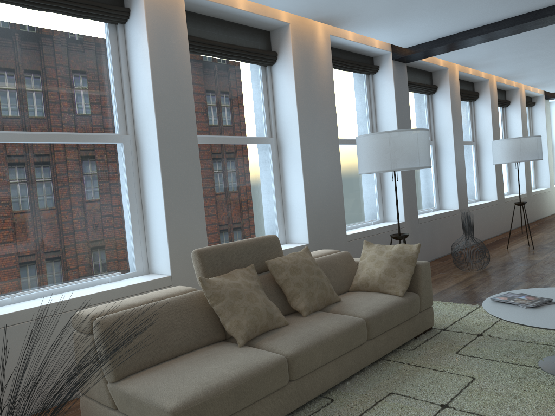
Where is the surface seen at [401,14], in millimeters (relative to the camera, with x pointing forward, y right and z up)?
(5062, 1304, 2035)

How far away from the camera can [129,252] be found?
13.0 ft

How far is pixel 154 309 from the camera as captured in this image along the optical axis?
9.17 feet

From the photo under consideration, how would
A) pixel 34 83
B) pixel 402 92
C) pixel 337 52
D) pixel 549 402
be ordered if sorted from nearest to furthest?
pixel 549 402
pixel 34 83
pixel 337 52
pixel 402 92

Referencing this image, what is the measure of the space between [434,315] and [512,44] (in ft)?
14.5

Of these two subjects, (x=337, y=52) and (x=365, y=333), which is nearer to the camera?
(x=365, y=333)

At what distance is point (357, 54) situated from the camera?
6.46m

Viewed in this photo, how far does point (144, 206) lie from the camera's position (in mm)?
4030

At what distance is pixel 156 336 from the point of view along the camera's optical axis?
2.70m

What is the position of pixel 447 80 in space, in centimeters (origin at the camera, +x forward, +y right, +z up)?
(790, 280, 210)

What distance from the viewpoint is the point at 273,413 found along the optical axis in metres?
2.57

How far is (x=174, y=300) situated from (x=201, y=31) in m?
2.75

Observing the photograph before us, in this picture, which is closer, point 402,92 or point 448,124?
point 402,92

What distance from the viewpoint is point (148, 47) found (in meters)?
3.78

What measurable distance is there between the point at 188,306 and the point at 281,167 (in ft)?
8.68

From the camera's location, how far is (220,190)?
470 cm

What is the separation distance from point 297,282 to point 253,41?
2.82 metres

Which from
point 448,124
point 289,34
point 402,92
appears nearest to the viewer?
point 289,34

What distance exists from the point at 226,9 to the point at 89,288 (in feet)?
9.08

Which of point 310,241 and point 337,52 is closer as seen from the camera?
point 310,241

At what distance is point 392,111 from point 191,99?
136 inches

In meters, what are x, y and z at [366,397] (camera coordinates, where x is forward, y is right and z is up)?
(2.85, 0.53, -1.12)

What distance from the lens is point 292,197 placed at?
17.1ft
